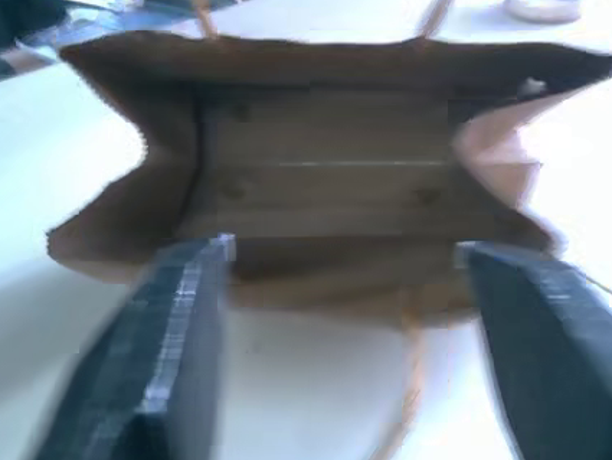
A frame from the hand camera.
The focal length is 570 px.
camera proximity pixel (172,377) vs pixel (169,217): pixel (172,377)
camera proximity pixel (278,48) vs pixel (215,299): pixel (215,299)
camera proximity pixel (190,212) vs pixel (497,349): pixel (497,349)
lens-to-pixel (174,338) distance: 7 cm
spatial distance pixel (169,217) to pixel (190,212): 1 cm
